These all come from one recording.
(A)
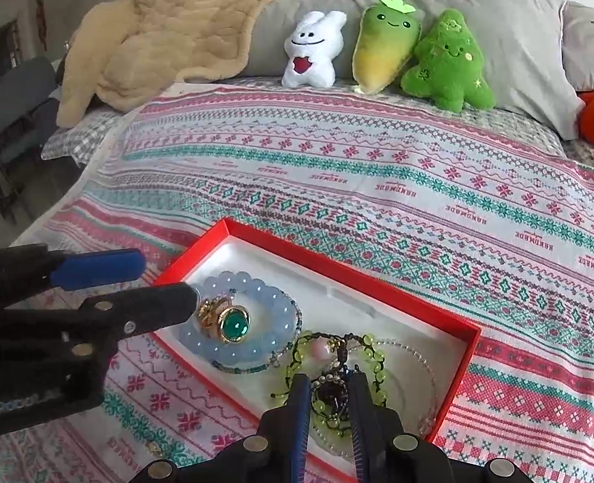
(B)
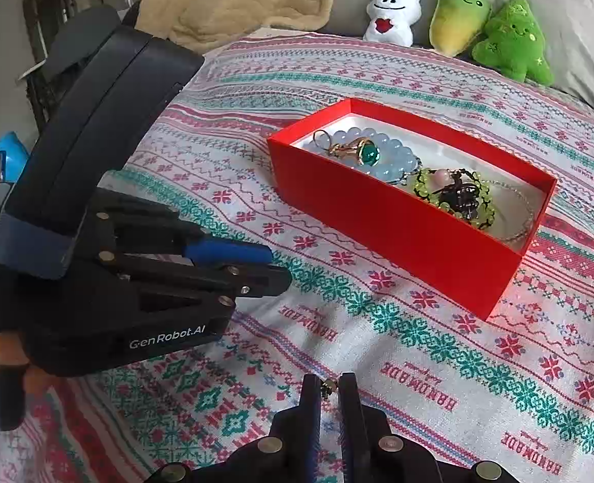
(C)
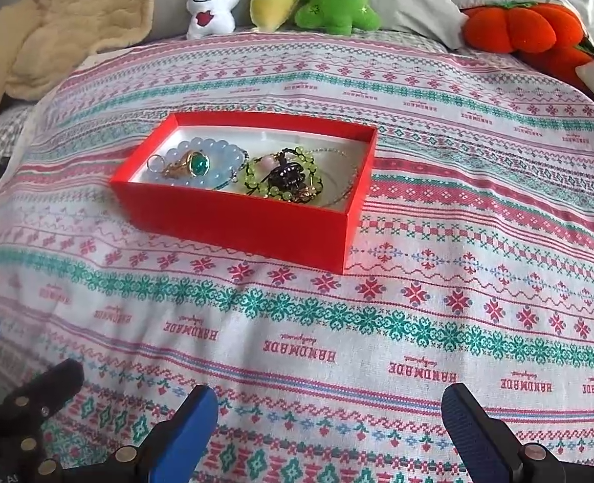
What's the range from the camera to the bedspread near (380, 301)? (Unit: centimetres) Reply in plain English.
It's about 18.1 cm away.
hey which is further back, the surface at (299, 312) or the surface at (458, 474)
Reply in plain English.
Farther: the surface at (299, 312)
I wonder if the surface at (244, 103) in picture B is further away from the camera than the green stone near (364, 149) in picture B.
yes
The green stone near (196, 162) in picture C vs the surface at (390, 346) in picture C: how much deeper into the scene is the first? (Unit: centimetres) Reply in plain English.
It's 5.0 cm farther away.
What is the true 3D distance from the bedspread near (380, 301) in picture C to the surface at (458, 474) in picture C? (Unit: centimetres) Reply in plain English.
~11.2 cm
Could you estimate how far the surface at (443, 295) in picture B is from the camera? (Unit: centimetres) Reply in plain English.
Somewhere near 16.8 cm.
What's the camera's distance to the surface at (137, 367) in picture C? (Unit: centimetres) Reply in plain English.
That's 16.6 cm.
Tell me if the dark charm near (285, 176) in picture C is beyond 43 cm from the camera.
no
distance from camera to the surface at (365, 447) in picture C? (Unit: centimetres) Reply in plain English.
Close to 12.8 cm.
